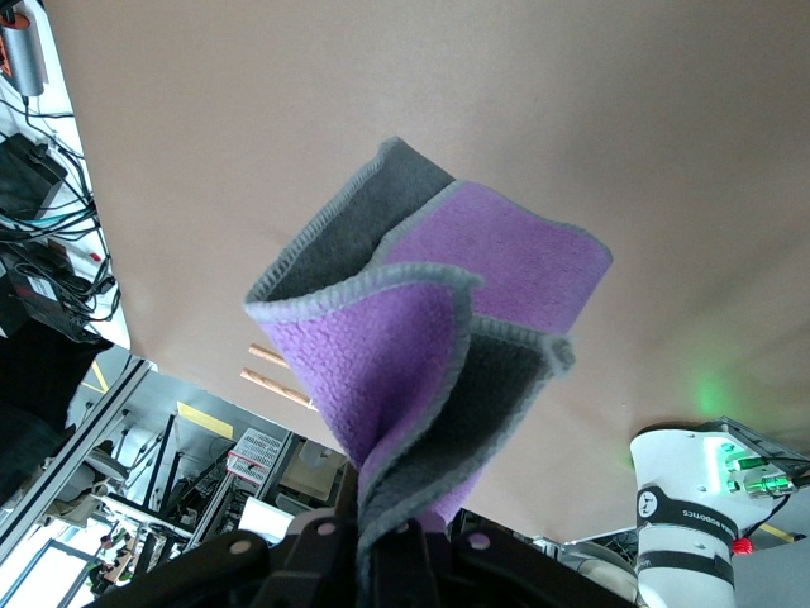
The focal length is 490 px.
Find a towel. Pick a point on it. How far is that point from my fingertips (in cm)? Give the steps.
Where the fingertips would meet: at (375, 484), depth: about 16.4 cm
Towel: at (420, 307), depth: about 12.3 cm
Forward = object depth - fingertip depth = 12.3 - 16.4 = -4.1 cm
Right of the fingertips: about 1.4 cm
Down from the fingertips: about -5.9 cm
Straight-line distance = sqrt(forward^2 + right^2 + down^2) = sqrt((-4.1)^2 + 1.4^2 + (-5.9)^2) = 7.3 cm
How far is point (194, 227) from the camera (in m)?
0.78
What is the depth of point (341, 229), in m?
0.15
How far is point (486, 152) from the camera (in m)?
0.51
